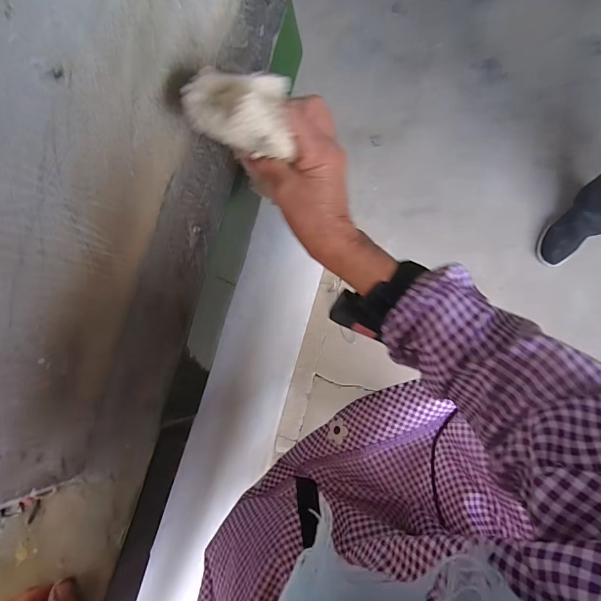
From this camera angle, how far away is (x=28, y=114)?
0.235 m

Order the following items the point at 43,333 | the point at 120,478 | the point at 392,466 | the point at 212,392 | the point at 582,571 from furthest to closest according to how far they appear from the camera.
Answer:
1. the point at 212,392
2. the point at 392,466
3. the point at 120,478
4. the point at 43,333
5. the point at 582,571

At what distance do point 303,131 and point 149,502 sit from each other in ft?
1.211

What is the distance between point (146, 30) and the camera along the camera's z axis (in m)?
0.304

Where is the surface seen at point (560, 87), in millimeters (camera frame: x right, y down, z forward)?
(882, -721, 1289)

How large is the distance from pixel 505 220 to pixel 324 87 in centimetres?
84.2

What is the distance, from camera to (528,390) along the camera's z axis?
0.290 meters

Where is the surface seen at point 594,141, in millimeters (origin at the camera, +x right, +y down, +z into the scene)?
(972, -526, 1253)

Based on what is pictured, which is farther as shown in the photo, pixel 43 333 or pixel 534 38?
pixel 534 38

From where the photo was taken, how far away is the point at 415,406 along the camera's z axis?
1.757 feet

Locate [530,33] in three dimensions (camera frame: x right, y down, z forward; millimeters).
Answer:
(792, -915, 1309)

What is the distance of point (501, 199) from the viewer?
132.9cm

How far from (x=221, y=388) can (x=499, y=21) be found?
1.575 meters

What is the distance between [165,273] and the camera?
376 mm

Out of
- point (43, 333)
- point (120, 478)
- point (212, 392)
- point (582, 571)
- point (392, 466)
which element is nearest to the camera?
point (582, 571)

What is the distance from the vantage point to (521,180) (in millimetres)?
1313

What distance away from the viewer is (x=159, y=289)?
0.375 m

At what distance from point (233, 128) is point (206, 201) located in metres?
0.101

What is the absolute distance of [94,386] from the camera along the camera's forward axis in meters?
0.341

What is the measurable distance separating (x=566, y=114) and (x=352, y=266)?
1413 mm

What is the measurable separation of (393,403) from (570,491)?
34.7cm

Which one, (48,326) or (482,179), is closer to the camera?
(48,326)

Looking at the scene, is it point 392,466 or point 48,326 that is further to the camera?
point 392,466
